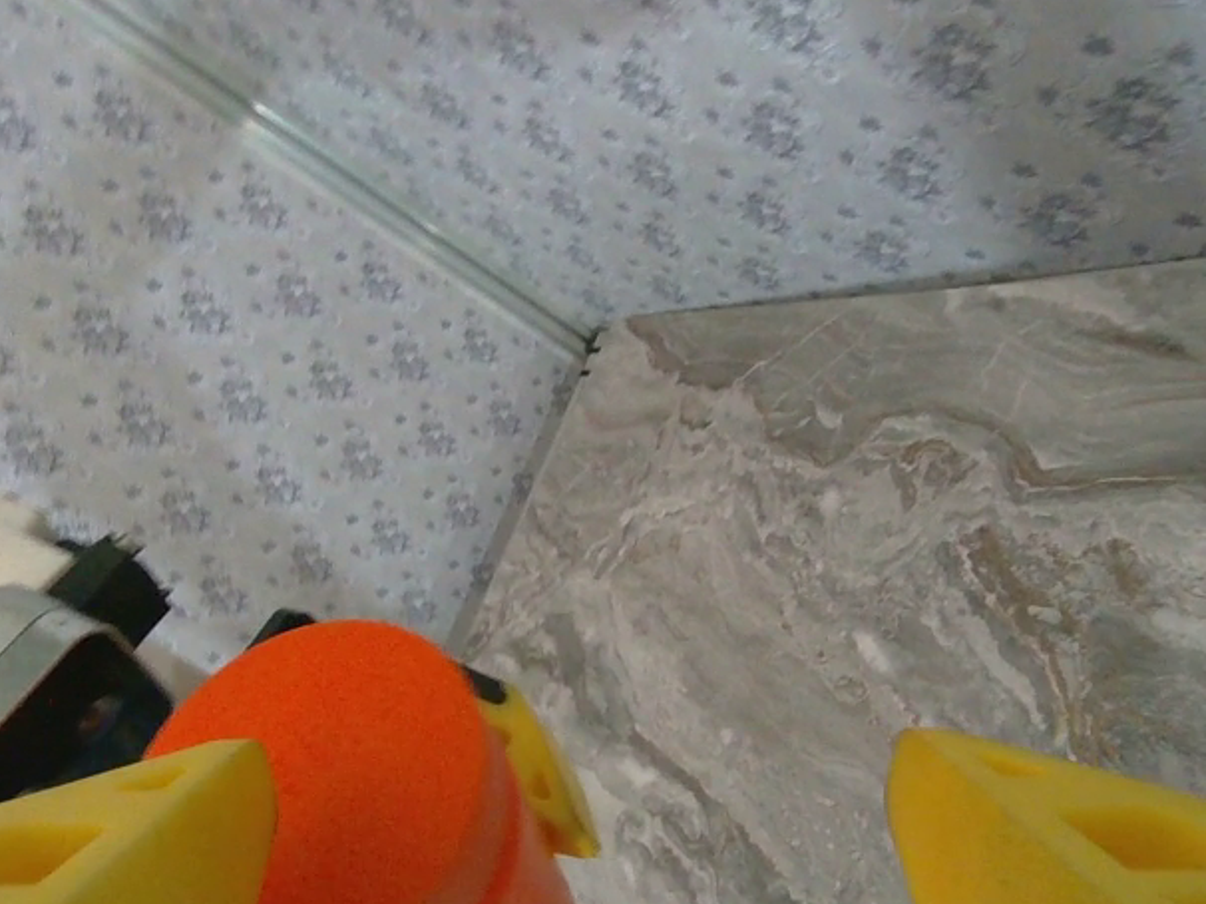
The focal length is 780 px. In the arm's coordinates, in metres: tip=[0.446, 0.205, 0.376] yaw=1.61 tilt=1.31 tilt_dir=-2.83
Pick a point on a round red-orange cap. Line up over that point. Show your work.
Round red-orange cap: at (363, 713)
Spot straight below the gripper: below the image
Gap right in the image ≈ -0.028 m
Gap up in the image ≈ 0.012 m
Image right, in the arm's axes = (cos(yaw), sin(yaw)) = (cos(1.61), sin(1.61)) = (-0.039, 0.999)
Image up, in the arm's axes = (-sin(yaw), cos(yaw)) = (-0.999, -0.039)
Move = gap right × image right + gap up × image up = -0.028 × (-0.039, 0.999) + 0.012 × (-0.999, -0.039) = (-0.011, -0.028) m
Target = tip + move = (0.446, 0.205) + (-0.011, -0.028) = (0.435, 0.177) m
Length of the move = √((-0.011)² + (-0.028)²) = 0.030 m
Lined up before the move (within 0.02 m)? 0.030 ≥ 0.02, so no
